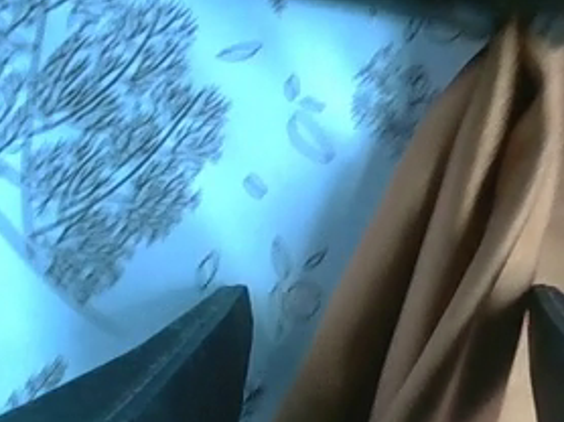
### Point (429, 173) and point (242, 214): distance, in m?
About 0.037 m

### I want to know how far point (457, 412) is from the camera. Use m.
About 0.147 m

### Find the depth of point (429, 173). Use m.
About 0.148 m

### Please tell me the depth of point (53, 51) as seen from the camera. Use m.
About 0.148 m

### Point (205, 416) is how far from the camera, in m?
About 0.119 m

